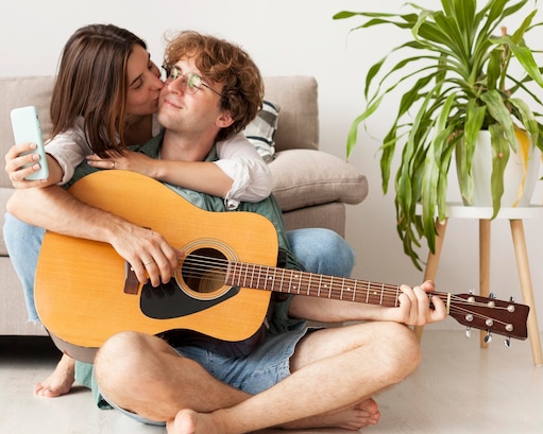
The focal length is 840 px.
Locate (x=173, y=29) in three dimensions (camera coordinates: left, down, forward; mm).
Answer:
(347, -667, 2962)

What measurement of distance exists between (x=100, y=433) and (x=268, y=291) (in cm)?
43

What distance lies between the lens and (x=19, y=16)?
2.91 metres

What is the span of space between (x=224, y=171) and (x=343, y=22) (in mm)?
1487

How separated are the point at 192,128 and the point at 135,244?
0.33m

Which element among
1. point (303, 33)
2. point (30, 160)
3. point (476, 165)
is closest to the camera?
point (30, 160)

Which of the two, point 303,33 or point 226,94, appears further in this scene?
point 303,33

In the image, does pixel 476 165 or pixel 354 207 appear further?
pixel 354 207

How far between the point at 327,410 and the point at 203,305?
0.31 m

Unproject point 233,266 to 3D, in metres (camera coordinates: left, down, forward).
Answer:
(0.07, 0.09, 1.55)

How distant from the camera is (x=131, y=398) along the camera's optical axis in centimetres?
148

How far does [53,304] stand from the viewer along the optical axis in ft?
5.07

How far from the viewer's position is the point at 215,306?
154 cm

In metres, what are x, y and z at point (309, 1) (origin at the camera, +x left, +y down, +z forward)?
(-0.14, -0.77, 2.99)

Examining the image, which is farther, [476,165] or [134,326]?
[476,165]

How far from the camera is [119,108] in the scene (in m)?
1.65

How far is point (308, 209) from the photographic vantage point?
7.37 ft

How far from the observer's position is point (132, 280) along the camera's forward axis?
5.06ft

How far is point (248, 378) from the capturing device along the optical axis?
1632mm

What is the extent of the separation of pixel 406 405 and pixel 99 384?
0.73 metres

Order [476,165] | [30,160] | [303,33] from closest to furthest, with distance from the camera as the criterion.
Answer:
[30,160]
[476,165]
[303,33]

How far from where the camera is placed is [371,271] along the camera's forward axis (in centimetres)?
306

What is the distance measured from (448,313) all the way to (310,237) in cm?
40
